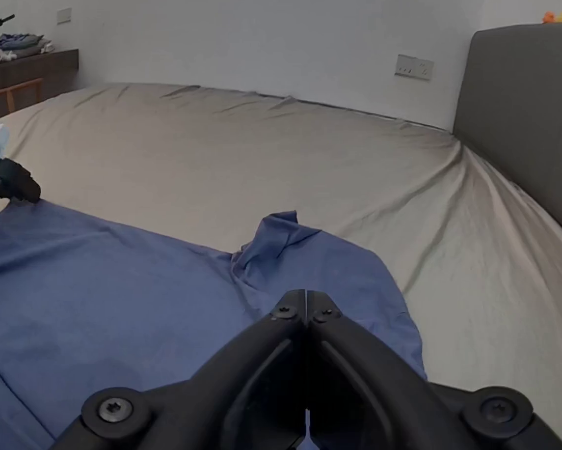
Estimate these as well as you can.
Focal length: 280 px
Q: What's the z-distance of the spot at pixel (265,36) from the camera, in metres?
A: About 1.070 metres
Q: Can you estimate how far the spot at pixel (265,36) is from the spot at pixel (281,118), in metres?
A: About 0.516 metres
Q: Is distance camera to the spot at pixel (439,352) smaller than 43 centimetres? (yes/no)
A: Yes
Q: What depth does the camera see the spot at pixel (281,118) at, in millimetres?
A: About 915 millimetres
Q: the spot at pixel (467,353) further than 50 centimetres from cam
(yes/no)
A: No
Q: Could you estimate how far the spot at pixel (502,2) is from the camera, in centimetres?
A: About 61.3 centimetres
